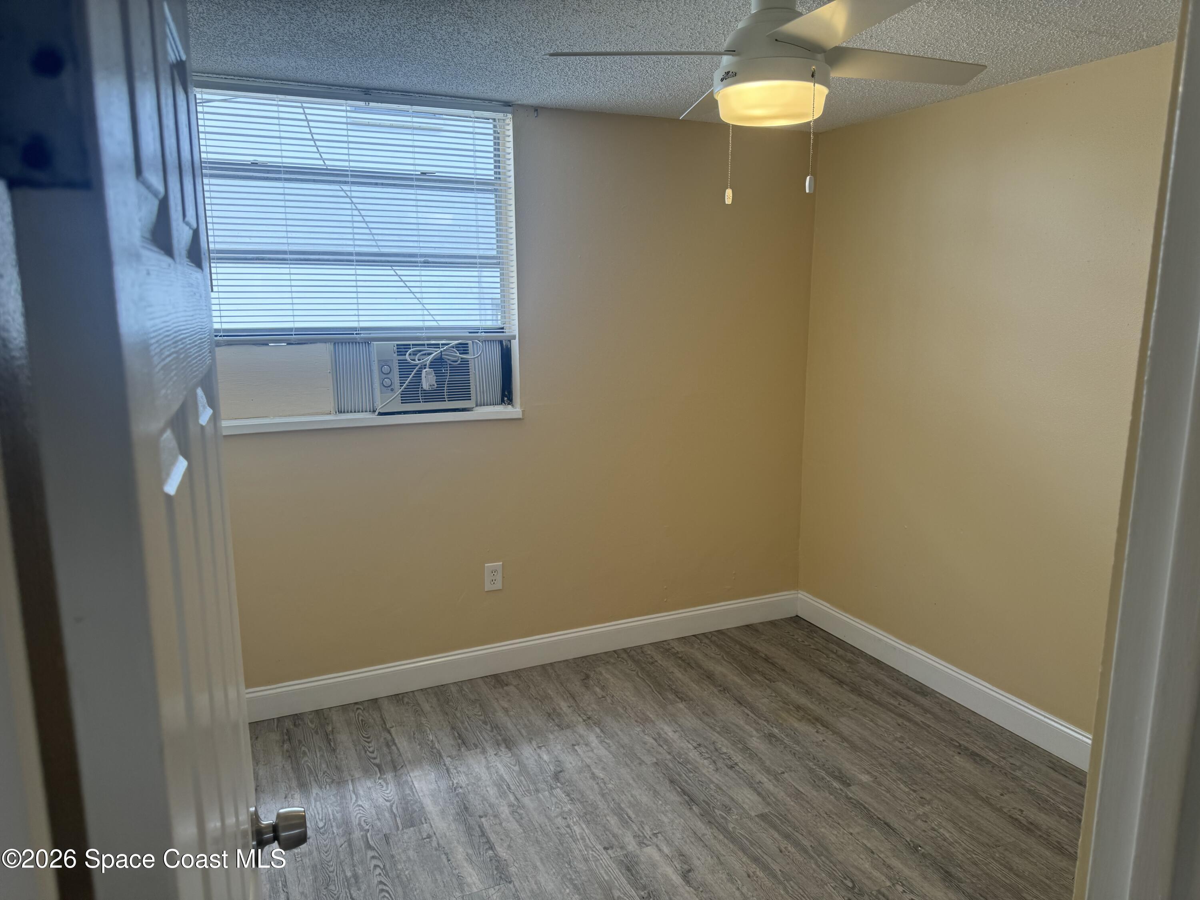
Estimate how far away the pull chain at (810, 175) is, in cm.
199.3
